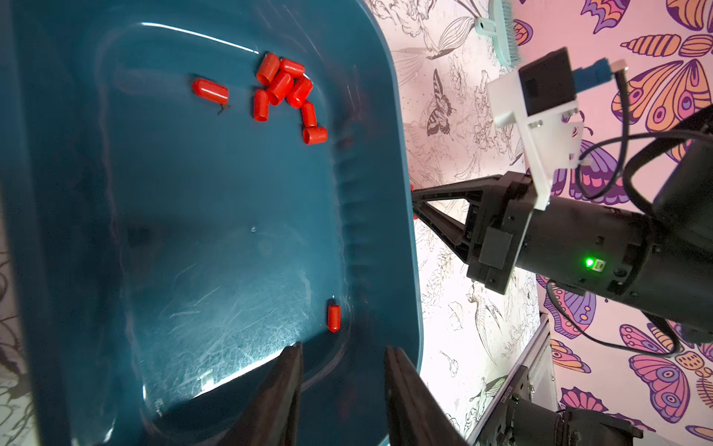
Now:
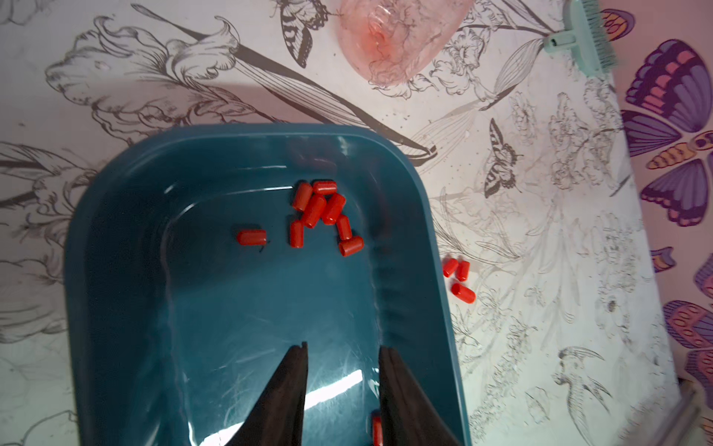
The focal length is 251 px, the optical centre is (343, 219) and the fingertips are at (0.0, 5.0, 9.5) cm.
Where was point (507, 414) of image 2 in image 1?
[434, 320]
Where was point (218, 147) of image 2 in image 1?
out of view
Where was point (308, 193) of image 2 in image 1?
[274, 66]
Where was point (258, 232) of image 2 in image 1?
[219, 87]
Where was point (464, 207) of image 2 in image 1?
[411, 137]
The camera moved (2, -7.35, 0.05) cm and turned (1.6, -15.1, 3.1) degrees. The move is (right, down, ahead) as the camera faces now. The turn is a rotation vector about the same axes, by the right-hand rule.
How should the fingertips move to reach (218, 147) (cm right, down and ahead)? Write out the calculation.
In image 1: out of view, so can't triangulate
Depth by eye ≈ 11.2 cm
Right of the camera ≈ -5.6 cm
Down from the camera ≈ -3.0 cm
Offset = (right, down, depth) − fingertips = (-5.6, -3.0, 11.2) − (0.0, 5.0, 9.5) = (-5.6, -8.0, 1.7) cm
Between the fingers? no
